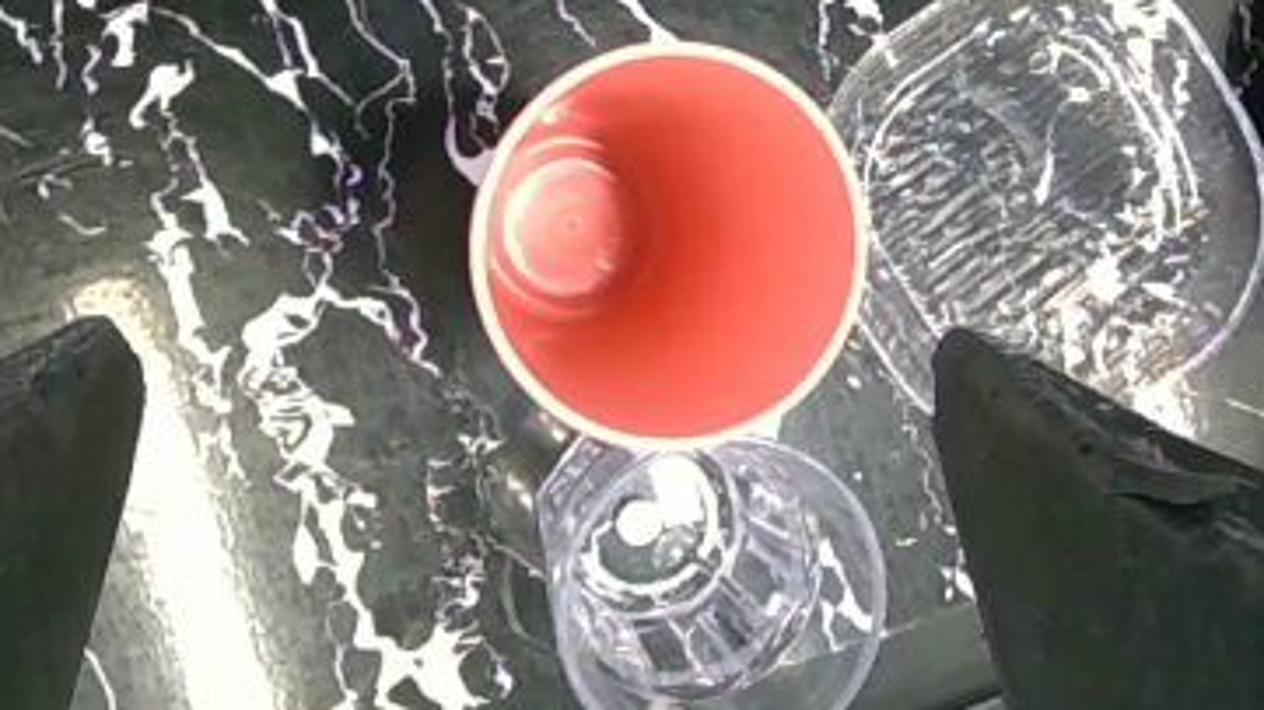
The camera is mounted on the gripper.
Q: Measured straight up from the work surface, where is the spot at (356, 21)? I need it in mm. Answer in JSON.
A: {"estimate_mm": 0}
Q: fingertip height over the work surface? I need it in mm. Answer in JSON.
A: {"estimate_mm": 265}
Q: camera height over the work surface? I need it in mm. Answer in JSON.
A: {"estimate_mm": 412}
